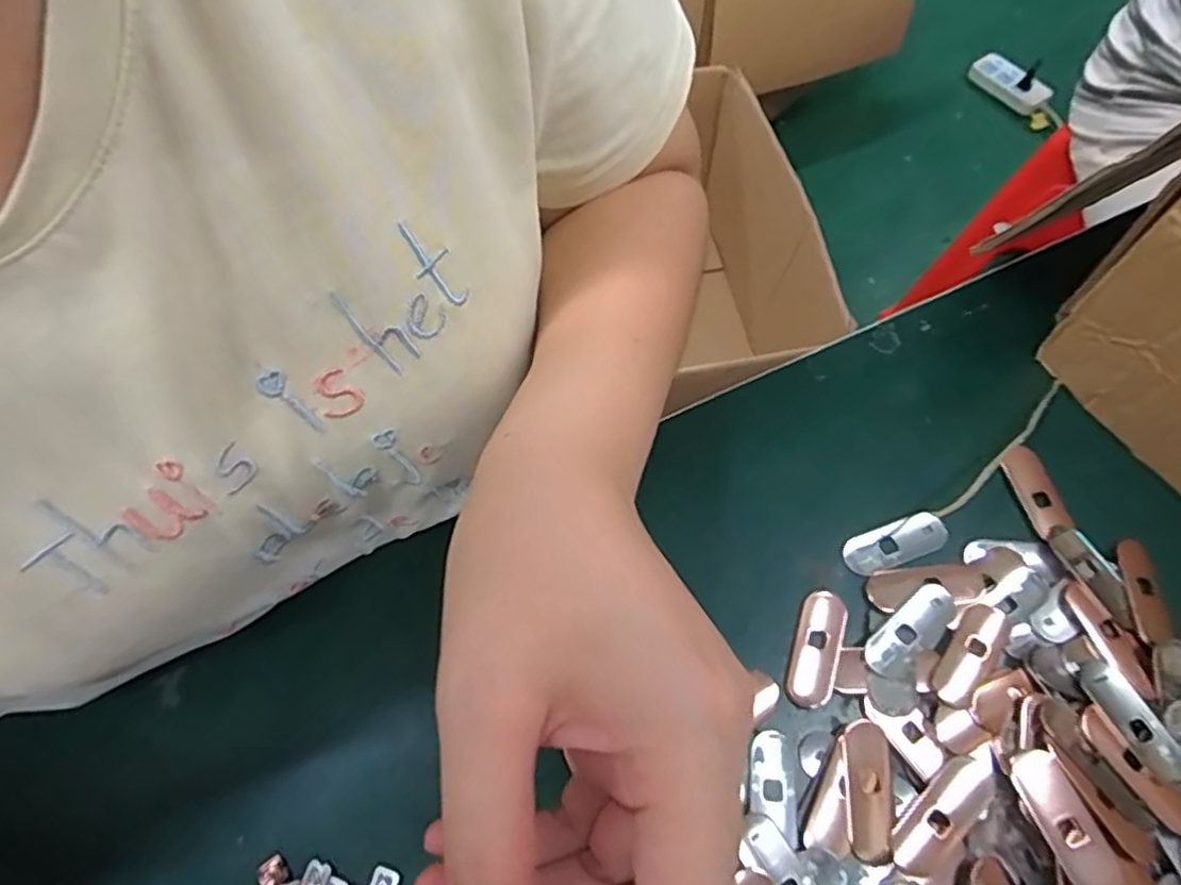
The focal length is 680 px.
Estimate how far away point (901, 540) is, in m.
0.313
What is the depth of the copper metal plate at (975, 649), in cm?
28.8
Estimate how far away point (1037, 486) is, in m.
0.320
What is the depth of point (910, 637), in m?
0.293
